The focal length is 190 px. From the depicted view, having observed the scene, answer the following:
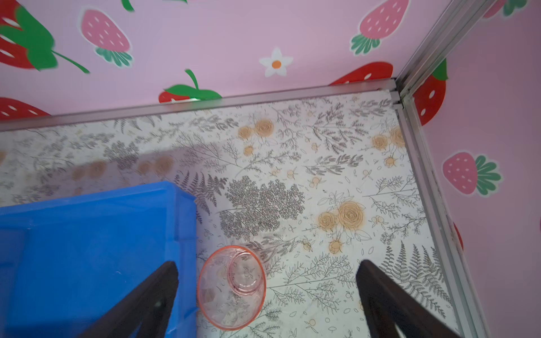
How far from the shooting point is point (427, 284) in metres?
0.28

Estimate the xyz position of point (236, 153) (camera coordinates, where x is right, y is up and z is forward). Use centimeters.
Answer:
(-6.1, 2.1, 37.7)

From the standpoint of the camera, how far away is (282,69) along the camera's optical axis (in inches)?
14.97

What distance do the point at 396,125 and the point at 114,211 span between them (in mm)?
535

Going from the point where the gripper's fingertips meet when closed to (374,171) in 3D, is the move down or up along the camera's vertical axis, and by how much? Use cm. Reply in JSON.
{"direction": "up", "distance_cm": 4.0}

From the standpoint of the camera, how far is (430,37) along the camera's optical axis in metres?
0.32

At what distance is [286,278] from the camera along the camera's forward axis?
0.30m

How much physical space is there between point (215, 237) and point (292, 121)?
0.825 feet

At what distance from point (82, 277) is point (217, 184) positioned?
0.883 ft

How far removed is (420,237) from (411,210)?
3.8 cm

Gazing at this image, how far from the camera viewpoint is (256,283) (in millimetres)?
304

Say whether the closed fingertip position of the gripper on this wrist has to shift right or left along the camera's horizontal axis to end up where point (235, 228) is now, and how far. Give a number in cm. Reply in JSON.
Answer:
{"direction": "left", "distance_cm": 5.5}

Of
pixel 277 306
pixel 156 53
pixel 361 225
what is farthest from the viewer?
pixel 156 53

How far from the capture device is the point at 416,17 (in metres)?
0.30

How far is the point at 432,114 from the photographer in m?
0.37

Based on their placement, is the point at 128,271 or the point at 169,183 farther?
the point at 128,271

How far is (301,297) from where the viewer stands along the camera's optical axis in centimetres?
29.2

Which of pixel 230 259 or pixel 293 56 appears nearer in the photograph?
pixel 230 259

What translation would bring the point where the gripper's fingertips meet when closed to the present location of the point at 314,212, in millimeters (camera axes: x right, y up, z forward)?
(83, -26, 234)

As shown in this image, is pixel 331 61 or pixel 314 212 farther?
pixel 331 61

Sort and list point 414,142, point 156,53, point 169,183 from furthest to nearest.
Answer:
1. point 414,142
2. point 156,53
3. point 169,183

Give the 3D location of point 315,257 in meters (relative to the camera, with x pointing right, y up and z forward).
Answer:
(0.077, -0.140, 0.308)

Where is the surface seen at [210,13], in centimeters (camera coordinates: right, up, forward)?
(-8.4, 21.1, 28.2)

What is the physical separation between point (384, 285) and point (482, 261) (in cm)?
36.6

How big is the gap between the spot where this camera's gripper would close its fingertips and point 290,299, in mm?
248

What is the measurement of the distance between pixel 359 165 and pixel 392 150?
67mm

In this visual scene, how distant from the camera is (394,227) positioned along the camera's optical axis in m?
0.31
